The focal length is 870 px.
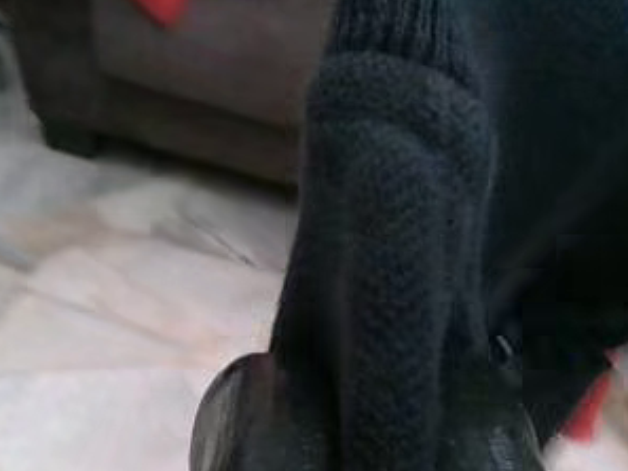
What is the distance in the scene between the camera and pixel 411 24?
0.073 m

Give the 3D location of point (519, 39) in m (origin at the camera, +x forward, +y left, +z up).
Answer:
(0.105, -0.024, 0.023)

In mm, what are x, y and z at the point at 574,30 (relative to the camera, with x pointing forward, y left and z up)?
(109, -32, 25)

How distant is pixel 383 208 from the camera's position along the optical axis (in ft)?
0.215

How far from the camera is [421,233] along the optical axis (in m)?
0.065

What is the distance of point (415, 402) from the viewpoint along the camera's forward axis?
0.061 m

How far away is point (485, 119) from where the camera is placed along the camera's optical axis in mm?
73

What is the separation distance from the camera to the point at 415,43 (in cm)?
7.2

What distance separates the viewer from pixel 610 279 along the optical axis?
0.466 ft

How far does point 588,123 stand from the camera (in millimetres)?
117

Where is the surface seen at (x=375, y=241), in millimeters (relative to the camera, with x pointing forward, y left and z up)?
(65, -5, -1)

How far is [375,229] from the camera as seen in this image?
0.214 ft
